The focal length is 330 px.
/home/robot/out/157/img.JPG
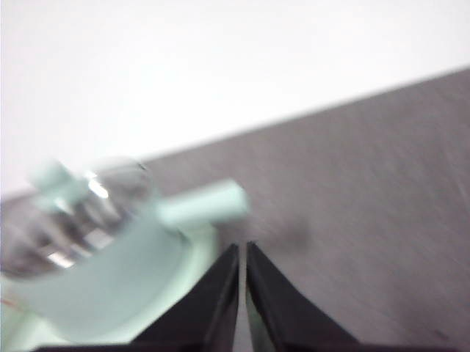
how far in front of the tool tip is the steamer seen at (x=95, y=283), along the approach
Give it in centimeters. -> 11.8 cm more.
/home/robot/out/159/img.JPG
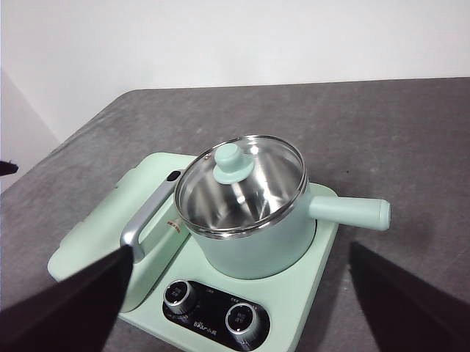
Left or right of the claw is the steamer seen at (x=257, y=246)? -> Should be right.
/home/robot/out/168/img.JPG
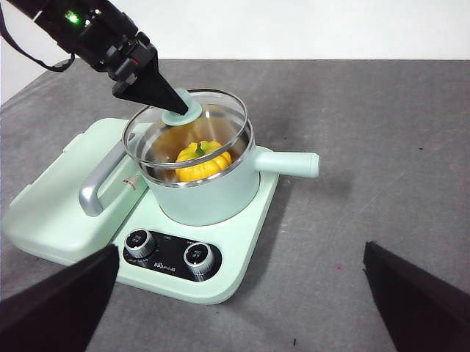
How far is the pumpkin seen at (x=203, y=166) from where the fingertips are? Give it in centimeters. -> About 27.6 cm.
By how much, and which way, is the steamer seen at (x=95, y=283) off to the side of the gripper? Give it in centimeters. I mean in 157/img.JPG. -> For the steamer seen at (x=95, y=283): 11.9 cm left.
